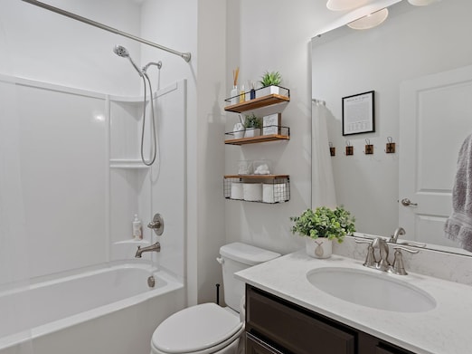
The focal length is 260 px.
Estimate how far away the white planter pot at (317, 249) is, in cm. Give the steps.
Edges: (305, 248), (332, 248)
Real size ≈ 13.3 cm
Size in pixels = 332 − 305 = 27 px
Distance = focal length × real size ÷ size in pixels = 260 × 13.3 ÷ 27 = 128.1 cm
